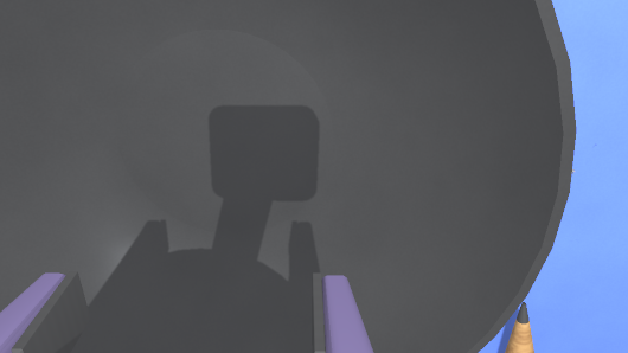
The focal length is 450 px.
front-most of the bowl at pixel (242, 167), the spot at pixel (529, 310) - The bowl at pixel (242, 167).
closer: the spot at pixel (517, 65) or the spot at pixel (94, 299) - The spot at pixel (517, 65).
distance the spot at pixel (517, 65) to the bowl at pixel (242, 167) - 100mm.
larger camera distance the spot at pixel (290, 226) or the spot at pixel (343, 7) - The spot at pixel (290, 226).
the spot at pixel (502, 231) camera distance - 137mm.
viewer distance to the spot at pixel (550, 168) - 117mm.
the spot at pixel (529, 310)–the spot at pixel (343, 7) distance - 161mm.
